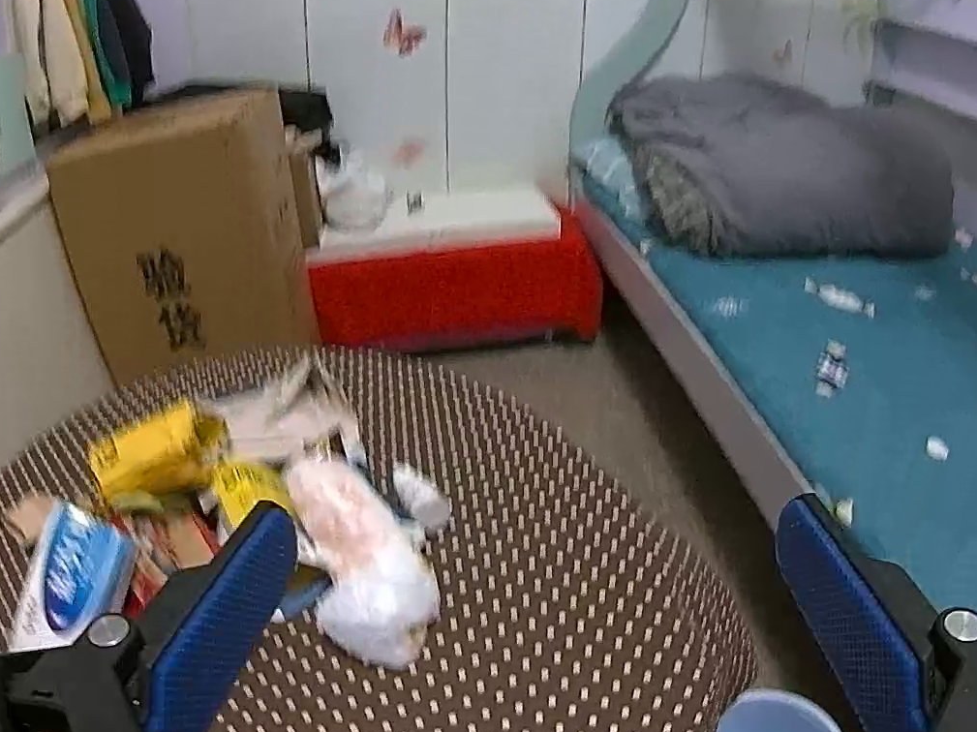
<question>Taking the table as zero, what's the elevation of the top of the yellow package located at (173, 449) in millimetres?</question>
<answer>81 mm</answer>
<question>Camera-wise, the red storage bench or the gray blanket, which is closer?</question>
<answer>The gray blanket</answer>
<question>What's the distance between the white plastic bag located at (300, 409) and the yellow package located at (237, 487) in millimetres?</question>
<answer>113 mm</answer>
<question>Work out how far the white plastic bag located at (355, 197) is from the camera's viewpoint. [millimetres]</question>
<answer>1510 mm</answer>
